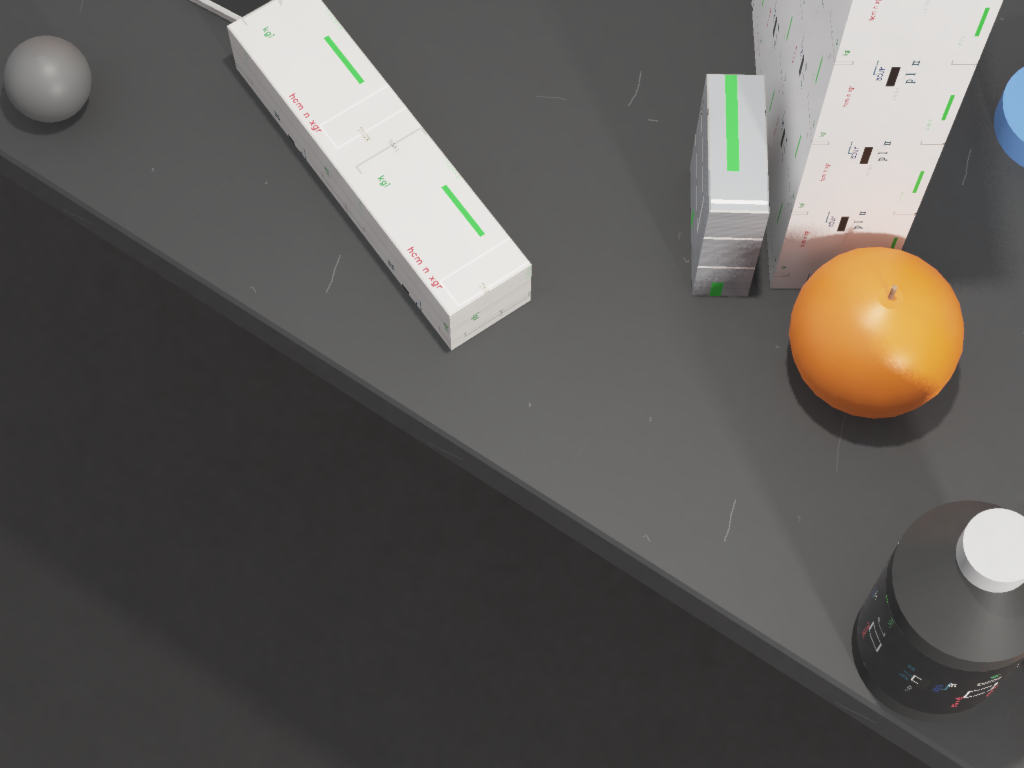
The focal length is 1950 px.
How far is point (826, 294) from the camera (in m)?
0.882
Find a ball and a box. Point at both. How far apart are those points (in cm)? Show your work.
Ball: at (47, 78), depth: about 95.4 cm
Box: at (729, 185), depth: about 87.9 cm
Difference in the image plane: about 33.0 cm
Depth difference = 95.4 - 87.9 = 7.5 cm
Straight-line distance = sqrt(difference in the image plane^2 + depth difference^2) = sqrt(33.0^2 + 7.5^2) = 33.8 cm
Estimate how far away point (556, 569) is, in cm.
156.2
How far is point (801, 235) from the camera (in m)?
0.903
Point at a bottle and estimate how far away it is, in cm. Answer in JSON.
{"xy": [945, 613], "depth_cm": 77.2}
